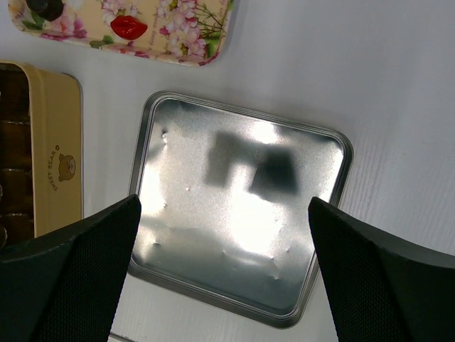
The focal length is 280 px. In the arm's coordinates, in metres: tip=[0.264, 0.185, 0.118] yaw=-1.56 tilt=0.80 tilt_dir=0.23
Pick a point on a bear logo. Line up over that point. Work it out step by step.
Bear logo: at (67, 167)
Spot straight below the gripper: (251, 179)
Offset right in the image ≈ -0.175 m
Offset up in the image ≈ 0.009 m
Image right, in the arm's axes = (cos(yaw), sin(yaw)) = (cos(-1.56), sin(-1.56)) = (0.011, -1.000)
Image up, in the arm's axes = (-sin(yaw), cos(yaw)) = (1.000, 0.011)
Move = offset right × image right + offset up × image up = -0.175 × (0.011, -1.000) + 0.009 × (1.000, 0.011) = (0.007, 0.175) m
Goal = tip + move = (0.264, 0.185) + (0.007, 0.175) = (0.271, 0.360) m
Distance to move = √(0.007² + 0.175²) = 0.175 m
Lined up to begin with (within 0.02 m)? 0.175 ≥ 0.02, so no
